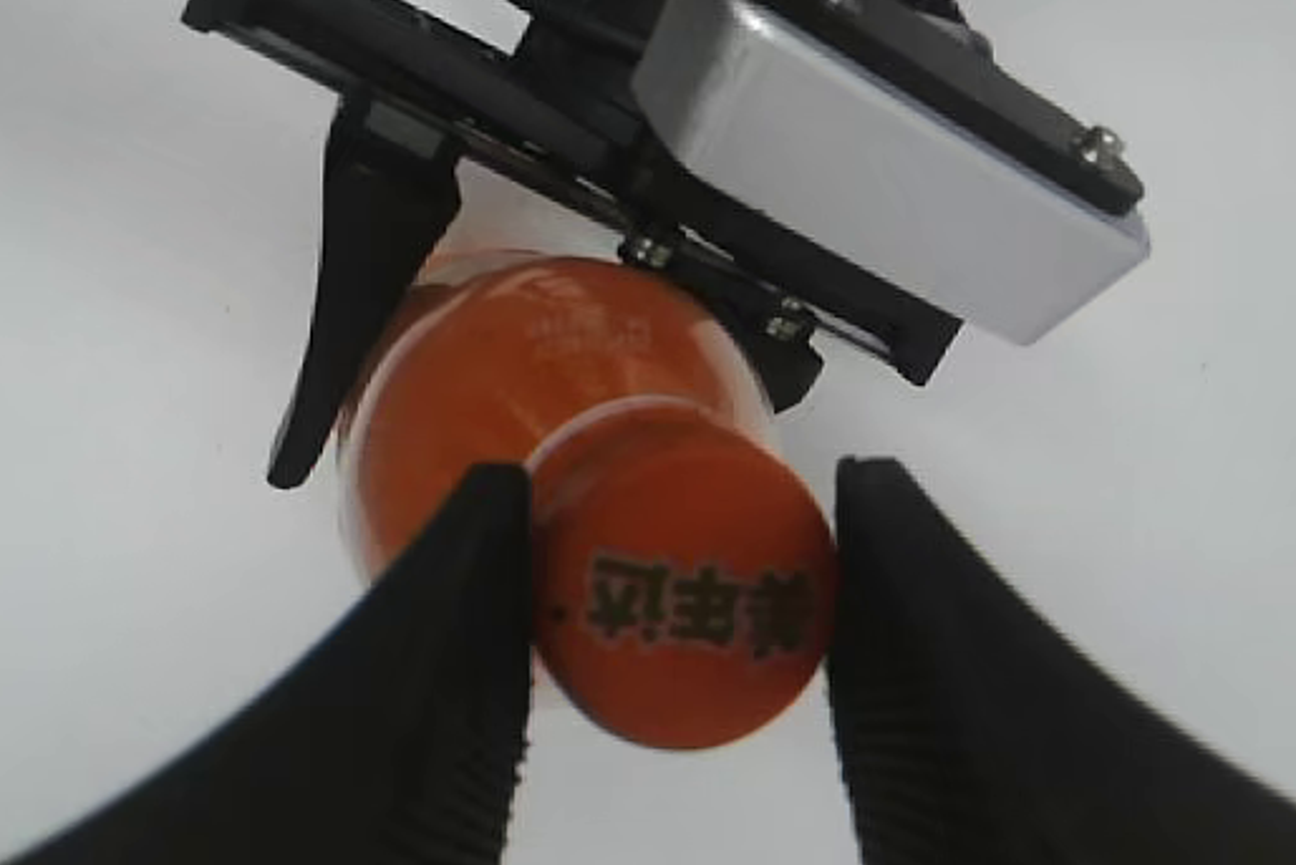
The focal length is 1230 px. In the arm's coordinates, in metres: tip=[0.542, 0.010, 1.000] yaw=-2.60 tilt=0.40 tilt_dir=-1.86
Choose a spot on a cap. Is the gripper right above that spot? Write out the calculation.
Cap: at (689, 598)
Going straight down, the gripper lands at: (687, 557)
Offset right in the image ≈ -0.004 m
Offset up in the image ≈ 0.001 m
Image right, in the arm's axes = (cos(yaw), sin(yaw)) = (cos(-2.60), sin(-2.60)) = (-0.857, -0.516)
Image up, in the arm's axes = (-sin(yaw), cos(yaw)) = (0.516, -0.857)
Move = offset right * image right + offset up * image up = -0.004 * (-0.857, -0.516) + 0.001 * (0.516, -0.857) = (0.004, 0.001) m
New position = tip + move = (0.542, 0.010) + (0.004, 0.001) = (0.546, 0.011) m
Length of the move = sqrt(0.004^2 + 0.001^2) = 0.004 m
Lined up (within 0.02 m)? 0.004 < 0.02, so yes
